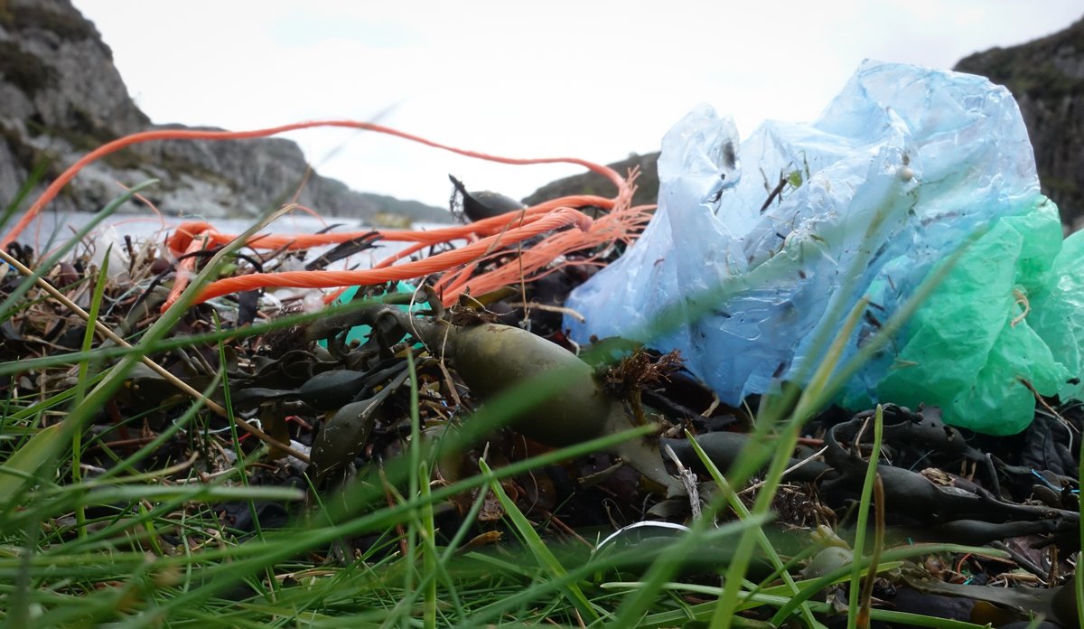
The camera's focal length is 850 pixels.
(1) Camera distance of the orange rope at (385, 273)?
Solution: 33.6 cm
